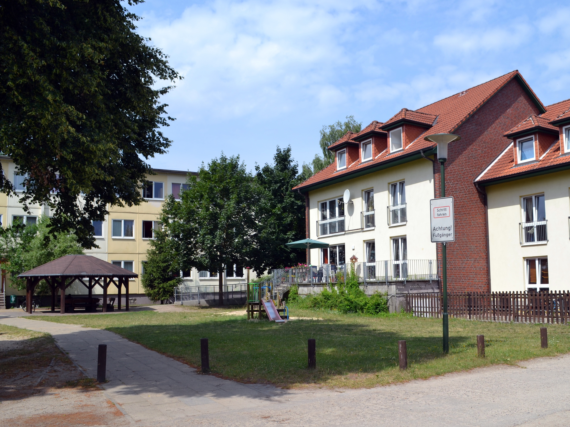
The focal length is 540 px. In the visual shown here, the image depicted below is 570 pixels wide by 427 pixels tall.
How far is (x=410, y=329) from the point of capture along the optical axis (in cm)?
1706

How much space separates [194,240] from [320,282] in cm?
970

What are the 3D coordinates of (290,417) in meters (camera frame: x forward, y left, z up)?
(7.02, -0.07, -2.64)

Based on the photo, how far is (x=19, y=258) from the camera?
37.7m

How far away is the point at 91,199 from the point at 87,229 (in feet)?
3.04

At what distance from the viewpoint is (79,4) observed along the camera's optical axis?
35.1 feet

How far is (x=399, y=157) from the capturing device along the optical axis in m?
25.5

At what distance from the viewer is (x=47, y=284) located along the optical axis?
38918 mm

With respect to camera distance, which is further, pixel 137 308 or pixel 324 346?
pixel 137 308

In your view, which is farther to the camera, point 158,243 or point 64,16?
point 158,243

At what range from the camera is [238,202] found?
34199mm

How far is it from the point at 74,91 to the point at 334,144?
22.2 m

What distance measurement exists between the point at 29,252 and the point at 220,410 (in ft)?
112

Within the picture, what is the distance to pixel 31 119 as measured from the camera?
9.35 metres

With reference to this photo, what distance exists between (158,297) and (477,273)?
2502 centimetres

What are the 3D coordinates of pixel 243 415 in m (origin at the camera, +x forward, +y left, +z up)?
(7.15, 0.54, -2.66)

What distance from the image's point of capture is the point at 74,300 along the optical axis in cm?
3345

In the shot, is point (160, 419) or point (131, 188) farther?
point (131, 188)

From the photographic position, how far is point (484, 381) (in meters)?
8.99

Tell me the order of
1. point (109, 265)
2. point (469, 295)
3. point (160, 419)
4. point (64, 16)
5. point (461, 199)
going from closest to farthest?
point (160, 419)
point (64, 16)
point (469, 295)
point (461, 199)
point (109, 265)

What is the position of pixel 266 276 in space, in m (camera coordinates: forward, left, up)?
(37.01, 1.26, -4.28)

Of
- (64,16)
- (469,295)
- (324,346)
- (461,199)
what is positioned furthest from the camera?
(461,199)

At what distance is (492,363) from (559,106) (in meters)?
20.6
